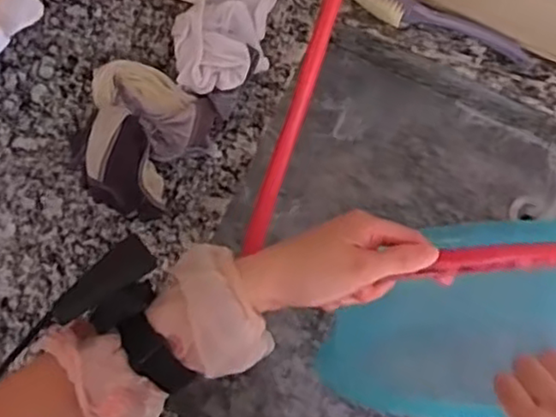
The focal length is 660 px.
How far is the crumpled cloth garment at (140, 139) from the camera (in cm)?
69.3
